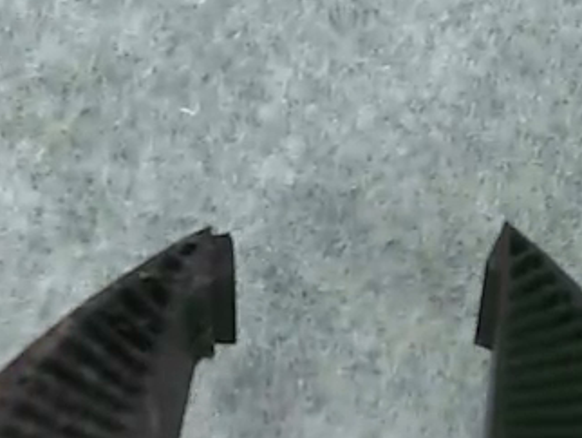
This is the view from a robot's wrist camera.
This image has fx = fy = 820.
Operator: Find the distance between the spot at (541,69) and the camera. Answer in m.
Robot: 0.180
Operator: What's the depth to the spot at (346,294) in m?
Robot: 0.176
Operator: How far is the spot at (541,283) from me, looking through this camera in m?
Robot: 0.119
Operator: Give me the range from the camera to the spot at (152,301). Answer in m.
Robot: 0.115
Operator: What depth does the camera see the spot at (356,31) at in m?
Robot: 0.170
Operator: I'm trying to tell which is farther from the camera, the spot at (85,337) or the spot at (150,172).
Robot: spot at (150,172)
